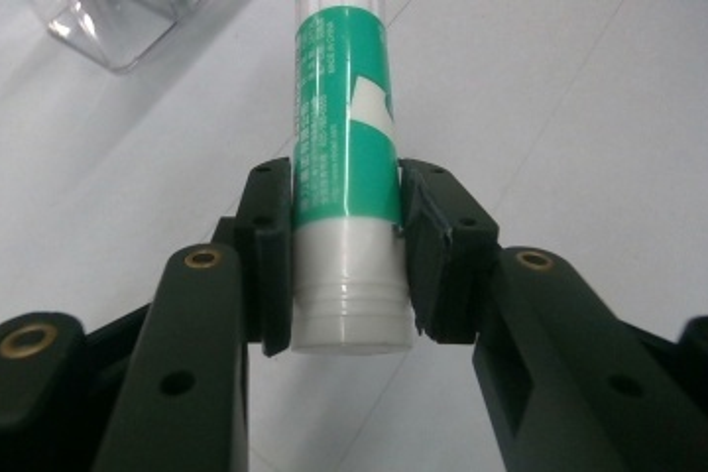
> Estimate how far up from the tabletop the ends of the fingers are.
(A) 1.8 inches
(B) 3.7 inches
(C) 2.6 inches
C
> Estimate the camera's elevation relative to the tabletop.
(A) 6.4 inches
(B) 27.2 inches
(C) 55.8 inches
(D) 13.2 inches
A
